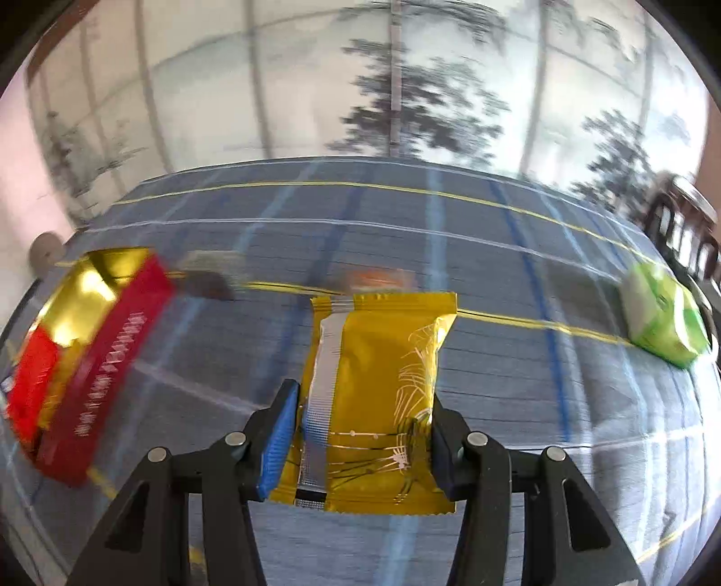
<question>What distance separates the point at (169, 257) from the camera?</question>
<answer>About 28.1 centimetres.</answer>
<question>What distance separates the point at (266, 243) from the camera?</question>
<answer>About 28.3 centimetres.</answer>
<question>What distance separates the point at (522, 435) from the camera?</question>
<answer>About 14.1 centimetres.</answer>
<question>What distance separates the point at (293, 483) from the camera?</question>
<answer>About 9.0 centimetres.</answer>
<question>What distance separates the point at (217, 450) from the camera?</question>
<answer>About 6.8 centimetres.</answer>
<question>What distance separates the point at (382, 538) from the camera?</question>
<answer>About 11.1 centimetres.</answer>
